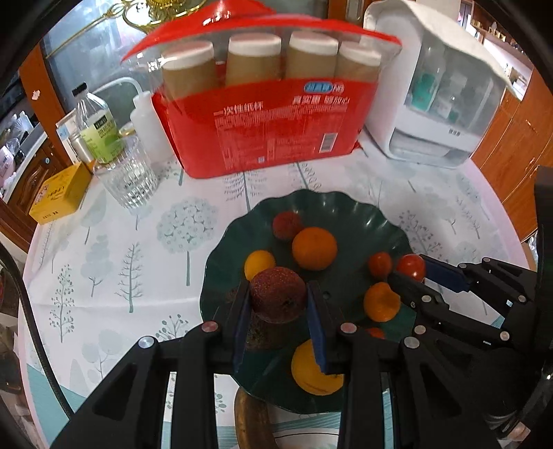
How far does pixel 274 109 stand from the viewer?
211 millimetres

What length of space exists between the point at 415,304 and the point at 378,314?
0.071 metres

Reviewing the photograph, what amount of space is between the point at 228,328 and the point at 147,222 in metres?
0.249

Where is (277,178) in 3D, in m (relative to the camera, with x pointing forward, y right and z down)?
(0.300, 0.004, -0.081)

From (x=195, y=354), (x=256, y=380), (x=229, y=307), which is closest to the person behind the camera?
(x=195, y=354)

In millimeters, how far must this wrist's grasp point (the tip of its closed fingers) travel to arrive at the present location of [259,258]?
76

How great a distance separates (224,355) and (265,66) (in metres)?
0.235

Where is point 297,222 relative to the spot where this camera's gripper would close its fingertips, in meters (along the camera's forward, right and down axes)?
(0.095, 0.024, -0.047)

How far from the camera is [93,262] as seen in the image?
0.227m

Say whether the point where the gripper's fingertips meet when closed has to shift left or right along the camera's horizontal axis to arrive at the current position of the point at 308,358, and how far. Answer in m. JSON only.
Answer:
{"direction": "right", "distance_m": 0.026}

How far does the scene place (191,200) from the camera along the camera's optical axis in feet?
0.918

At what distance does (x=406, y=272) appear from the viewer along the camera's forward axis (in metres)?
0.144

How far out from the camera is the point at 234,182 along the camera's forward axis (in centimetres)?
29.5

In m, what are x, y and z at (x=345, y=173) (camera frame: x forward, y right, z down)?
(0.306, 0.108, -0.092)

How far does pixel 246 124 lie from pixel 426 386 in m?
0.268

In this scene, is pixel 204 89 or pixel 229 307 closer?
pixel 229 307

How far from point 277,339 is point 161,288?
5.89 inches

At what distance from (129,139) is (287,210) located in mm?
311

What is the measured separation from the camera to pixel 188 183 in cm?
29.6

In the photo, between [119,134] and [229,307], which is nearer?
[229,307]

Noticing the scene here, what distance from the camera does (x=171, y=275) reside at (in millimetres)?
225

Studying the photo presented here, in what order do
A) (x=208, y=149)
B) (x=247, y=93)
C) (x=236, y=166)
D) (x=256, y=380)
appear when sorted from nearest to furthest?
1. (x=256, y=380)
2. (x=247, y=93)
3. (x=208, y=149)
4. (x=236, y=166)

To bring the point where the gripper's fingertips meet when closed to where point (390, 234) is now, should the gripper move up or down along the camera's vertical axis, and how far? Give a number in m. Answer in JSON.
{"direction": "up", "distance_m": 0.034}

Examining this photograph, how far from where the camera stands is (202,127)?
0.207 meters

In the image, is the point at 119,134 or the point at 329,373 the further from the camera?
the point at 119,134

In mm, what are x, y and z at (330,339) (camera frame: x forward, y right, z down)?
(72, 21, 40)

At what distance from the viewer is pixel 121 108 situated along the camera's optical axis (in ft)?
0.876
